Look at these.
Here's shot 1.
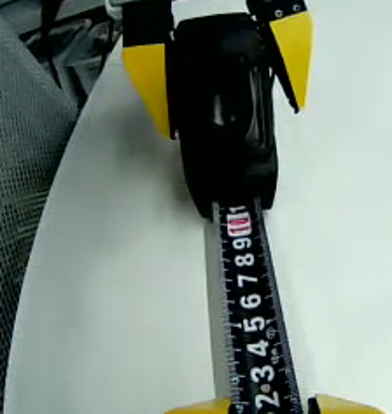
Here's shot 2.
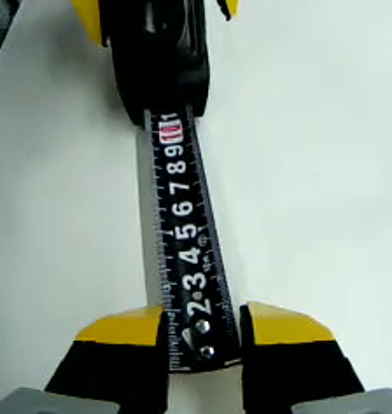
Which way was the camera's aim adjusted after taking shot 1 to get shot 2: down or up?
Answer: down
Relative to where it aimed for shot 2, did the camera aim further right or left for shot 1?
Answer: left
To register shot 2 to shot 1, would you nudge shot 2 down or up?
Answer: down
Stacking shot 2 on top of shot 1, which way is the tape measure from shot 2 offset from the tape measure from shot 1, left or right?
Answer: left
